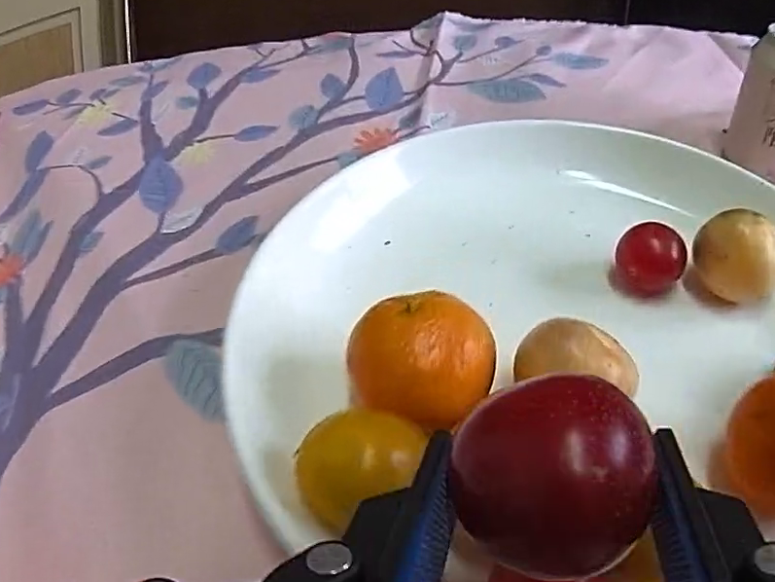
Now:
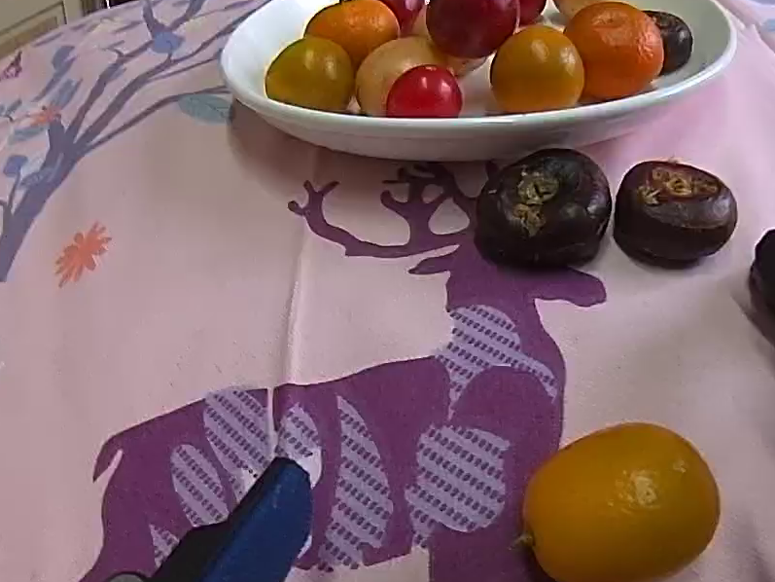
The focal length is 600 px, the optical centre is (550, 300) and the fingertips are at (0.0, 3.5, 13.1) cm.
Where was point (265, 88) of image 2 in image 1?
[296, 480]
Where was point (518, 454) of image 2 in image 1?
out of view
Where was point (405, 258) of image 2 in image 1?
out of view
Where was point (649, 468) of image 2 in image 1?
out of view
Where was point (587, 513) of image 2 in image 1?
out of view
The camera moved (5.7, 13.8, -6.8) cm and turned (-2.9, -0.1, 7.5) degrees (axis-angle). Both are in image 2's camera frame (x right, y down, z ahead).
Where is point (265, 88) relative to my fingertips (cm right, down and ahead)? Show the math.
In image 1: (296, 480)
Lens distortion: too large to triangulate
Estimated depth ≈ 21.6 cm
Right of the camera ≈ -11.7 cm
Down from the camera ≈ -8.7 cm
From the fingertips = (right, down, depth) − fingertips = (-11.7, -8.7, 21.6) − (0.0, 3.5, 13.1) = (-11.7, -12.2, 8.5) cm
Between the fingers? no
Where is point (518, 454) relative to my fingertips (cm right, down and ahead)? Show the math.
In image 1: out of view, so can't triangulate
Estimated depth ≈ 14.9 cm
Right of the camera = (x − centre x) × depth ÷ focal length = (518 − 550) × 14.9 ÷ 600 = -0.8 cm
Down from the camera = (y − centre y) × depth ÷ focal length = (454 − 300) × 14.9 ÷ 600 = 3.8 cm
From the fingertips = (right, down, depth) − fingertips = (-0.8, 3.8, 14.9) − (0.0, 3.5, 13.1) = (-0.8, 0.3, 1.8) cm
Between the fingers? no
